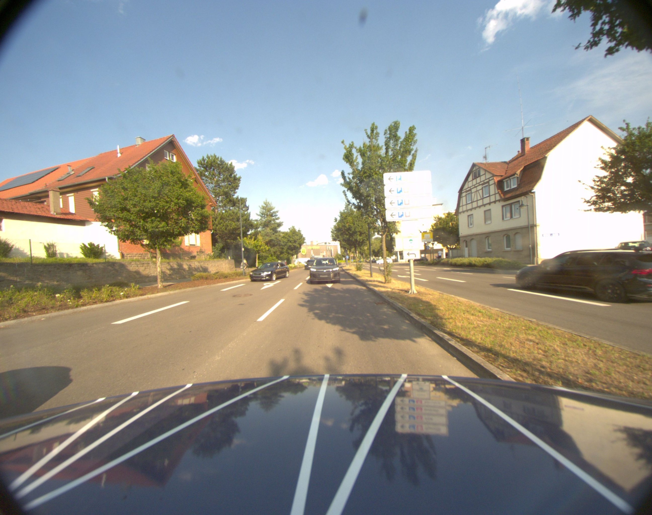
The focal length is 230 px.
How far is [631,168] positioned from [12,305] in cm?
2591

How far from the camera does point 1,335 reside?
5809 millimetres

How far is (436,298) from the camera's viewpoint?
25.3ft

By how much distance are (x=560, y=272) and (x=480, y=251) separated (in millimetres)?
21784

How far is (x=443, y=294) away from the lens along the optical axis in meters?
9.47

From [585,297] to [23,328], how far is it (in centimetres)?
1722

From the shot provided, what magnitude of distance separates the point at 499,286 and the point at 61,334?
15.9 meters

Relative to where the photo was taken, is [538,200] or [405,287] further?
[538,200]

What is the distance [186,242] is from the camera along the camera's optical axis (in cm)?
2493

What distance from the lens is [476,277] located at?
15.6 m

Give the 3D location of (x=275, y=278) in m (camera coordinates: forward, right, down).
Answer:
(17.45, -3.95, 1.39)

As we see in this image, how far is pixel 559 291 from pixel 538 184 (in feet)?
55.4

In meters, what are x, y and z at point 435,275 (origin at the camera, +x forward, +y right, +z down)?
(17.73, 8.34, 1.20)

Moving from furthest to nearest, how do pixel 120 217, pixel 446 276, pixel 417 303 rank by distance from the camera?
1. pixel 446 276
2. pixel 120 217
3. pixel 417 303

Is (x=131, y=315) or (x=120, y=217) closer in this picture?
(x=131, y=315)

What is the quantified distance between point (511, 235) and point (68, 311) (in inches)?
1214

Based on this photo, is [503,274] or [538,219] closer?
[503,274]

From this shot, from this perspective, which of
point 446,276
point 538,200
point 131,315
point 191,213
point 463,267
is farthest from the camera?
point 463,267

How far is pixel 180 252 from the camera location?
24329mm

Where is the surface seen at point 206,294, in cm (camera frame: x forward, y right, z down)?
(1168, -614, 176)

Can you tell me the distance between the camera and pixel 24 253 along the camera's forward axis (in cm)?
1438

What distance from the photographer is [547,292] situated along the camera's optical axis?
8320 mm

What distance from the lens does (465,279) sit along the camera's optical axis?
14438 millimetres
